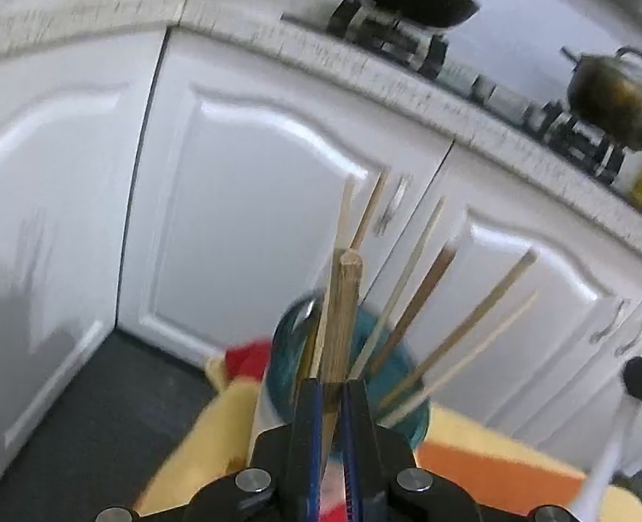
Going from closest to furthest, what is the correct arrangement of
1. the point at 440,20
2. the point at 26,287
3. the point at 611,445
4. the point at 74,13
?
the point at 611,445 < the point at 74,13 < the point at 26,287 < the point at 440,20

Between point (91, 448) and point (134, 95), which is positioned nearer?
point (134, 95)

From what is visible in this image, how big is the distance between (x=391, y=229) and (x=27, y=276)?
1.752 ft

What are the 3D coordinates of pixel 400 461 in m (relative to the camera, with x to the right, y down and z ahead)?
(0.016, 0.041, 0.085)

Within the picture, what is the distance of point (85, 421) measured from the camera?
0.756m

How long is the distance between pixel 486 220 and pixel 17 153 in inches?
24.70

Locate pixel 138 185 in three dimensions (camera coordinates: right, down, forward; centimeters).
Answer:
(-31.9, -13.5, 73.3)

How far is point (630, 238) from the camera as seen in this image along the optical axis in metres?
0.568

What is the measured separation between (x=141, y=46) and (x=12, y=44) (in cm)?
27.4

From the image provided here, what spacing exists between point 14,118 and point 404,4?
0.628 metres

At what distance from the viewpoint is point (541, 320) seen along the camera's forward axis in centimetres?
70.3

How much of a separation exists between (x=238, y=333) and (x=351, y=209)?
35.5 cm

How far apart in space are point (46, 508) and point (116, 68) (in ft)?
2.347

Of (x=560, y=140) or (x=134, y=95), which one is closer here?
(x=134, y=95)

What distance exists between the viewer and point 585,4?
33.75 inches

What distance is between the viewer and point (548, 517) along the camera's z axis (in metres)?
0.062

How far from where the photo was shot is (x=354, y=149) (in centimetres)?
62.7

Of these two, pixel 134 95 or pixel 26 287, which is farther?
pixel 134 95

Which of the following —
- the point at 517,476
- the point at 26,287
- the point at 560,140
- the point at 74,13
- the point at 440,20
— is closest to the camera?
the point at 74,13

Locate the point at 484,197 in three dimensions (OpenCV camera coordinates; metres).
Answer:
(0.238, -0.094, 0.619)

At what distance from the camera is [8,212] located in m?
0.418

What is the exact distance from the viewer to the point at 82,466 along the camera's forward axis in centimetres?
68.3

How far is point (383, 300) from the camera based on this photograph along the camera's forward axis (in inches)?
29.53
